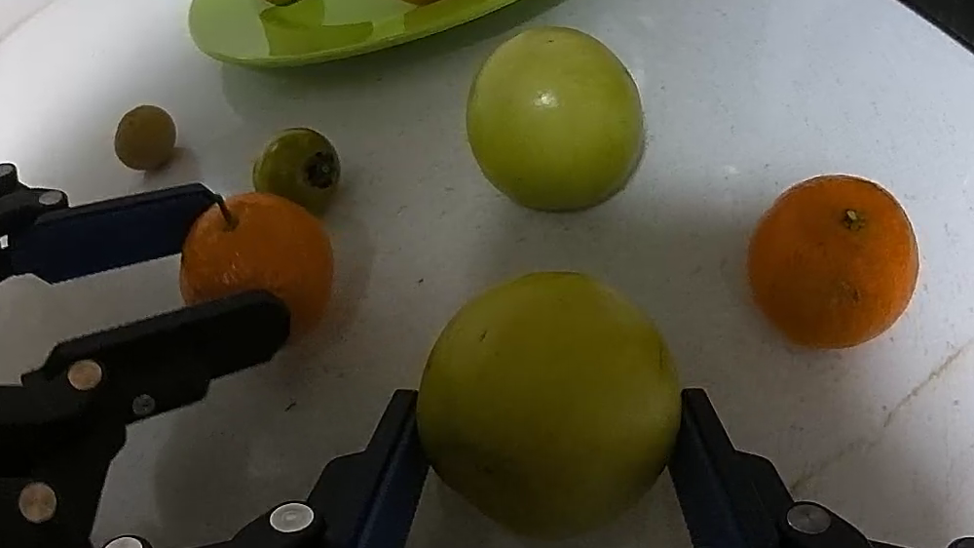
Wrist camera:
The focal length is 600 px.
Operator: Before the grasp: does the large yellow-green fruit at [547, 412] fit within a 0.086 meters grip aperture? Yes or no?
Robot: Yes
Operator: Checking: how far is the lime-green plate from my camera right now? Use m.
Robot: 0.248 meters
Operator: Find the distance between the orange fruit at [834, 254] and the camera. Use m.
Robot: 0.118 meters
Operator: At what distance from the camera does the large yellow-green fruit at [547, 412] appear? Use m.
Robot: 0.094 meters
